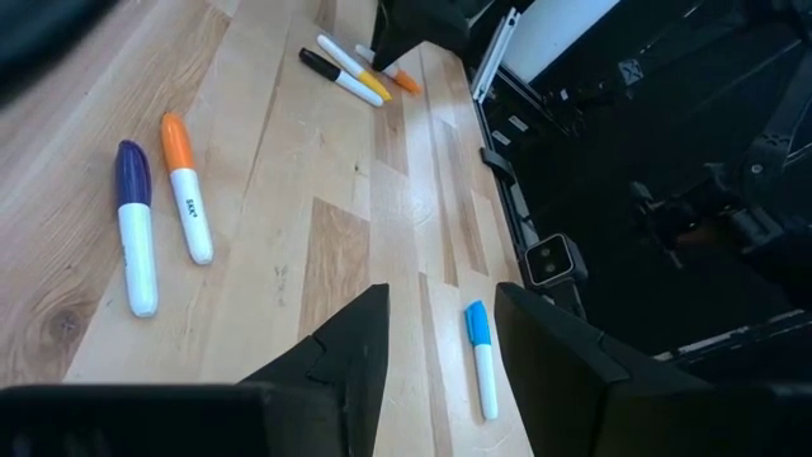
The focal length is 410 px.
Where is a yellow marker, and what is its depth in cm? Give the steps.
Pixel: (336, 52)
Endpoints: (317, 37), (389, 99)
Span in the image = √((389 − 317)² + (99 − 37)²) = 95 px
True span ≈ 8.9 cm
Distance from the camera = focal length × true span ÷ span in the image = 410 × 8.9 ÷ 95 = 38.4 cm
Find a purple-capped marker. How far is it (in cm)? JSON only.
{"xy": [133, 183], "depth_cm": 18.8}
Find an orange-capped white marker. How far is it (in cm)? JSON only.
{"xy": [173, 128], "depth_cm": 21.9}
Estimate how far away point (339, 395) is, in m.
0.06
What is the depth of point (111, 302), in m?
0.17
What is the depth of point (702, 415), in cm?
4.2
